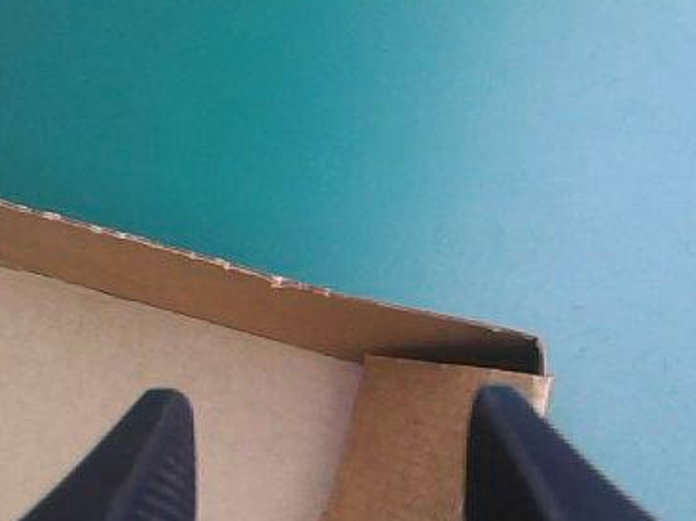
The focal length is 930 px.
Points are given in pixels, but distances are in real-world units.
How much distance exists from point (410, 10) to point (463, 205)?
101 millimetres

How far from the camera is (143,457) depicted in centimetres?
9.8

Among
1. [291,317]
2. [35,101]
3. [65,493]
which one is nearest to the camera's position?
[65,493]

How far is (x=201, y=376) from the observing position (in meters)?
0.40

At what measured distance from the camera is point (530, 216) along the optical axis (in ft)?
1.32

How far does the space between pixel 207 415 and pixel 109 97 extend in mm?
164

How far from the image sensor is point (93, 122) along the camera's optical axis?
17.53 inches

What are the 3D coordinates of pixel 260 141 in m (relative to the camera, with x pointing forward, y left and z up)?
(0.431, 0.040, 0.055)

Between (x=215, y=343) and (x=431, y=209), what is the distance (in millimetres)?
110

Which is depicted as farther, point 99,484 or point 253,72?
point 253,72

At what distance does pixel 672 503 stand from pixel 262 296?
178 millimetres

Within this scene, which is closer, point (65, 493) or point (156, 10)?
point (65, 493)

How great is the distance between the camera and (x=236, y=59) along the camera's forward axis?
0.44 metres

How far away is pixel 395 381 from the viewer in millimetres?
353

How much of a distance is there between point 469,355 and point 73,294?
19.3cm

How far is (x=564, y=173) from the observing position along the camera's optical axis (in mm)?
407

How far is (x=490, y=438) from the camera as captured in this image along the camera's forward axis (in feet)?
0.35

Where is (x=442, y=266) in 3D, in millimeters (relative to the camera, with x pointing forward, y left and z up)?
(402, -40, -2)

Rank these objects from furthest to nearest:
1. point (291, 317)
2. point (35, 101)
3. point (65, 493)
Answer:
point (35, 101) → point (291, 317) → point (65, 493)

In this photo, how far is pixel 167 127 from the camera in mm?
439

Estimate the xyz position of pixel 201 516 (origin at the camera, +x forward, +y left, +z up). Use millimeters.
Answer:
(381, 59, -102)

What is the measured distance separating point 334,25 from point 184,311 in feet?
0.51
